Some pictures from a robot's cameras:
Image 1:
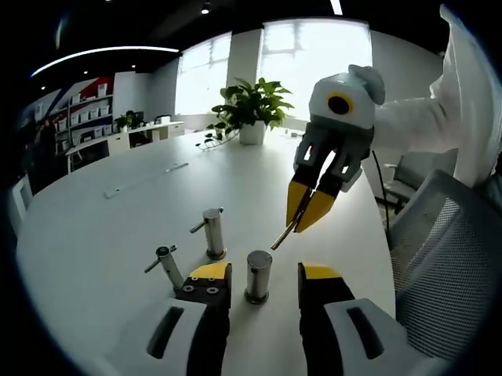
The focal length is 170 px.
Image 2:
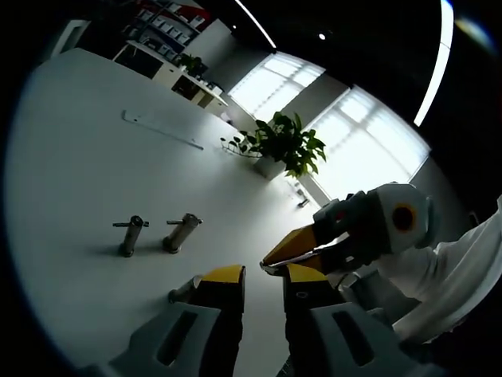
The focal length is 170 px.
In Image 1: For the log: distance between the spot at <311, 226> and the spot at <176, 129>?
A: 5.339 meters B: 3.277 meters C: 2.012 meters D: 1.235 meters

B

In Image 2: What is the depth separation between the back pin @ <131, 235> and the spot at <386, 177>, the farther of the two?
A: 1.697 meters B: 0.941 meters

A

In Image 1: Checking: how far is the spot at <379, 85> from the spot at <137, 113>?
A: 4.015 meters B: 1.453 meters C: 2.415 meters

A

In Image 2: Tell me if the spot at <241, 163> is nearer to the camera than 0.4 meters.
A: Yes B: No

B

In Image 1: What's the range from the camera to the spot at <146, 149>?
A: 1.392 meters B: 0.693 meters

B

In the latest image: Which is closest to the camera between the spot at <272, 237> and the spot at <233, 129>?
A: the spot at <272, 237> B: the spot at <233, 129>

A

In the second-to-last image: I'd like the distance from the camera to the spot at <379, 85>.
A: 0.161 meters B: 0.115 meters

B

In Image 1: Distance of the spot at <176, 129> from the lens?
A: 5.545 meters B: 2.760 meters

B

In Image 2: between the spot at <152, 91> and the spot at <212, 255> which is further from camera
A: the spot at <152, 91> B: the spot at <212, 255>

A

